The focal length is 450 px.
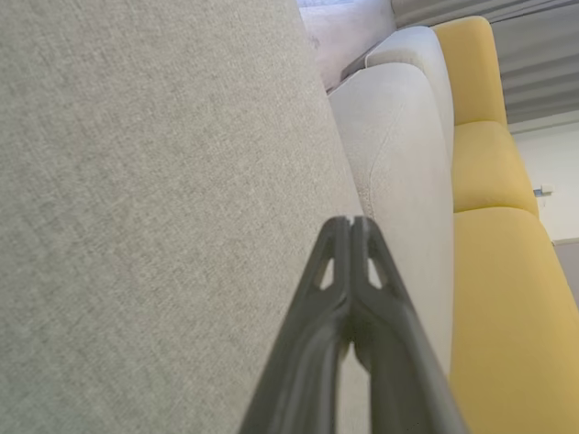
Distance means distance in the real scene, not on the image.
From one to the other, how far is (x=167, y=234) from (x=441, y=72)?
2153 mm

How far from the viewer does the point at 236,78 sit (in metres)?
0.231

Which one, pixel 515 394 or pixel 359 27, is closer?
pixel 515 394

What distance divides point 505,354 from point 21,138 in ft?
3.598

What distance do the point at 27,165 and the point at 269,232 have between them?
0.122 meters

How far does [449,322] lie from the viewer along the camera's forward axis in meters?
0.961

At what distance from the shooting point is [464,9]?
3192 mm

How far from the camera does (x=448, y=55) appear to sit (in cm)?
258.6

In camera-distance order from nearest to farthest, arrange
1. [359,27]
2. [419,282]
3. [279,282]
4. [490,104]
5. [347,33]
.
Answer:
[279,282] → [419,282] → [347,33] → [359,27] → [490,104]

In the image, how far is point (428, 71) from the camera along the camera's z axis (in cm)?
167.2

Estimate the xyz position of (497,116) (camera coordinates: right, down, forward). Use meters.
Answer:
(1.282, -0.617, 2.616)

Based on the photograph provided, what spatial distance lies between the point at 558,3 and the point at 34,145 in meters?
3.821

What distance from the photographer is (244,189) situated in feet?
0.721

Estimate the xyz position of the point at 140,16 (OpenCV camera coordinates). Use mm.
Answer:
(-57, -77, 176)

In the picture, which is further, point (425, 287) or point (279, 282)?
point (425, 287)

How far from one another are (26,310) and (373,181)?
0.573 metres

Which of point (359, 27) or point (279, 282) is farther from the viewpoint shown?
point (359, 27)

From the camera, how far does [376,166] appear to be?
68.6cm

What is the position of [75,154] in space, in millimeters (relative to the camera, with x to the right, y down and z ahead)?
(-64, -19, 143)

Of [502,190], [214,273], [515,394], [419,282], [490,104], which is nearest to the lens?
[214,273]

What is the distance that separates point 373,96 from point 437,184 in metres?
0.266

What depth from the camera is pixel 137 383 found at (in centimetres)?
15.2

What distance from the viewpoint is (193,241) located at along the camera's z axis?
182mm
